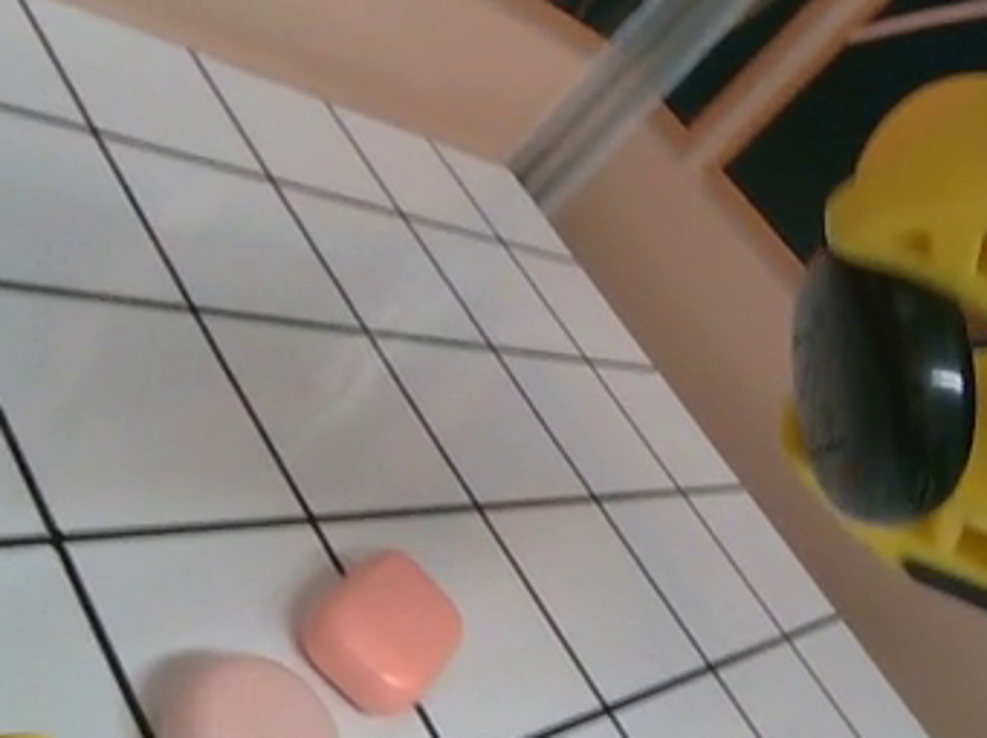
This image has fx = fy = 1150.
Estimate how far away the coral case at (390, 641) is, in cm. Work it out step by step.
True size ≈ 4.5 cm
Endpoints: (332, 582), (432, 683)
Size in the image = √((432 - 332)² + (683 - 582)²) = 142 px
Distance = focal length · true size / size in the image = 1150 · 4.5 / 142 = 36.4 cm
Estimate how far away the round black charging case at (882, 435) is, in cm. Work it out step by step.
True size ≈ 4.1 cm
Endpoints: (882, 273), (882, 525)
Size in the image = 525 - 273 = 252 px
Distance = focal length · true size / size in the image = 1150 · 4.1 / 252 = 18.7 cm
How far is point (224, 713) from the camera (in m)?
0.290
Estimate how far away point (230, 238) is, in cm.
49.4
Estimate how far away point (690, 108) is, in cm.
86.7
